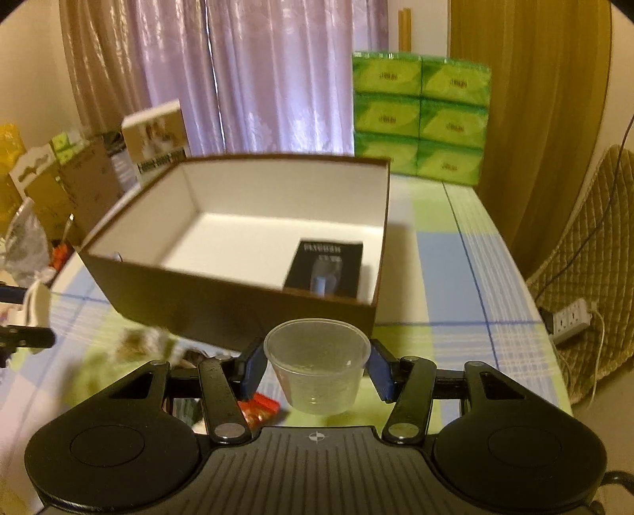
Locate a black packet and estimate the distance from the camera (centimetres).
<325, 269>, 33.5 cm

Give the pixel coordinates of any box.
<222, 305>

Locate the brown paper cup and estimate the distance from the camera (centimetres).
Not in the image

